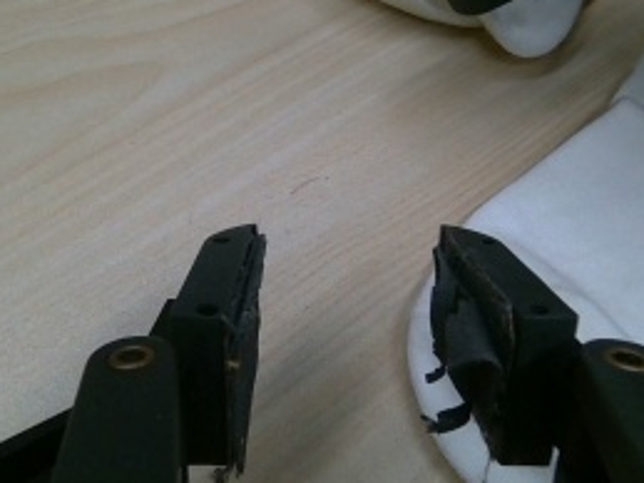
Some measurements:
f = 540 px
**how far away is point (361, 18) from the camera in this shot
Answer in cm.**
18.8

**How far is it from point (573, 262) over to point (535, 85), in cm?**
7.0

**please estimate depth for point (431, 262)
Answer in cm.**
14.2

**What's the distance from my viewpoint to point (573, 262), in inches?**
5.7

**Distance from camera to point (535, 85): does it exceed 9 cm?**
yes

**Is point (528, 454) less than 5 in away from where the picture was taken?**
yes

